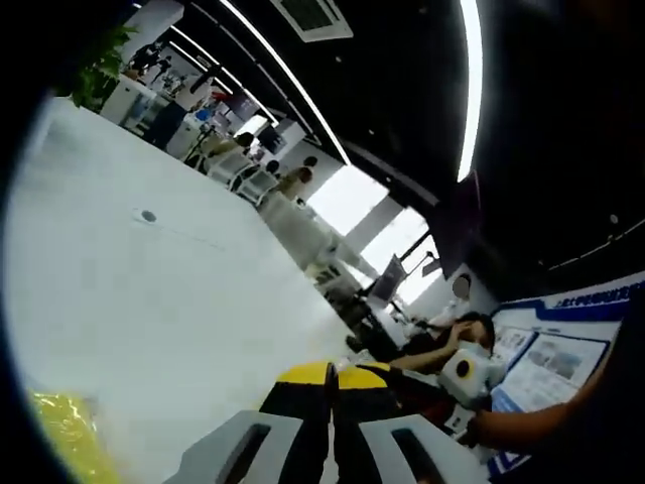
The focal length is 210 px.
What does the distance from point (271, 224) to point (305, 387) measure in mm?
1172

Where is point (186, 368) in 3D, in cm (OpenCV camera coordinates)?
(-18.6, 13.3, 19.9)

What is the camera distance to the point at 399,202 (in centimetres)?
498.3

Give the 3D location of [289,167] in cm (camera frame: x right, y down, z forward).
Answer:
(-133.0, -289.3, 593.0)

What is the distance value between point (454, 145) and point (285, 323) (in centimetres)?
311.7

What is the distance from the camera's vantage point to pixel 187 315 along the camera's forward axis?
269 mm

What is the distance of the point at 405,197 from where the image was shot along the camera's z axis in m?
4.722

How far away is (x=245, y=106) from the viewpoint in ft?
7.745

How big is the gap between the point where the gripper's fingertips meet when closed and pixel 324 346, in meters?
0.457

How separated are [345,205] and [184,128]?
417.9 centimetres

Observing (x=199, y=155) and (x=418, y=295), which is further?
(x=418, y=295)

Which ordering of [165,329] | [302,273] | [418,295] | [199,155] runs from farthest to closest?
1. [418,295]
2. [199,155]
3. [302,273]
4. [165,329]

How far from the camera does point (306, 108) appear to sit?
4372mm

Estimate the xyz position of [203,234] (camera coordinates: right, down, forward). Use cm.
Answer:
(-34.5, -7.7, 48.6)

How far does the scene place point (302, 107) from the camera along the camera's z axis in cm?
438.6

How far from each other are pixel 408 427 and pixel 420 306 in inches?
179.20

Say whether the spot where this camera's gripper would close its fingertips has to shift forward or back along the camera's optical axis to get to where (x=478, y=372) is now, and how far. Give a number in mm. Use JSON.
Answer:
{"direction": "forward", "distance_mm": 71}

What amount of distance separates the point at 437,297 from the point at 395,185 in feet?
8.804

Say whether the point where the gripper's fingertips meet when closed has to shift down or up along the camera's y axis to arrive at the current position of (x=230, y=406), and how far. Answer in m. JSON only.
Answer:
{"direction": "down", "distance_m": 0.134}

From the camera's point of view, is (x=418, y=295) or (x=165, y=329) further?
(x=418, y=295)

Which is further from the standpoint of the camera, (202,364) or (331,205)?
(331,205)

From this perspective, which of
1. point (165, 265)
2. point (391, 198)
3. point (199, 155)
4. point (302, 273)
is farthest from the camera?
point (391, 198)

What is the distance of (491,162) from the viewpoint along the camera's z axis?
1892mm

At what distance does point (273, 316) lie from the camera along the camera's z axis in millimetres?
479

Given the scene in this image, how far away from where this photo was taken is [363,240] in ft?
16.660

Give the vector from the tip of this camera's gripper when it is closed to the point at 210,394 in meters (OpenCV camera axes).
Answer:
(-0.152, 0.114, 0.073)

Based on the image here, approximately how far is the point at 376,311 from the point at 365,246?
418.6 centimetres
